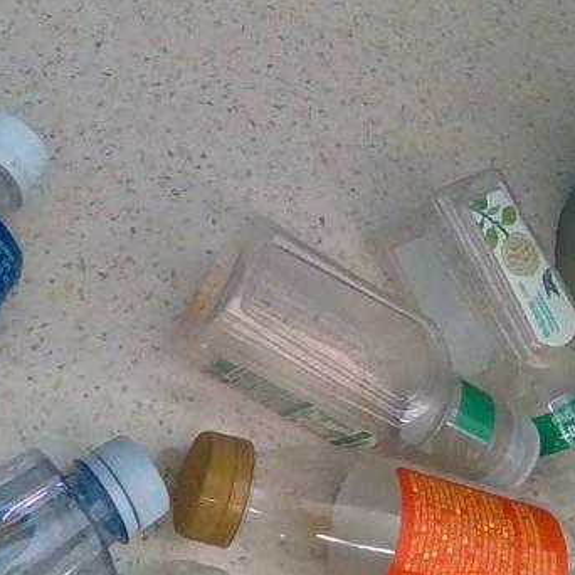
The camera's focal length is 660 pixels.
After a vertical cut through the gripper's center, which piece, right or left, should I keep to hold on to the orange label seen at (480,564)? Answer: right
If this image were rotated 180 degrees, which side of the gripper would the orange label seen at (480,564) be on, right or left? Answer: left
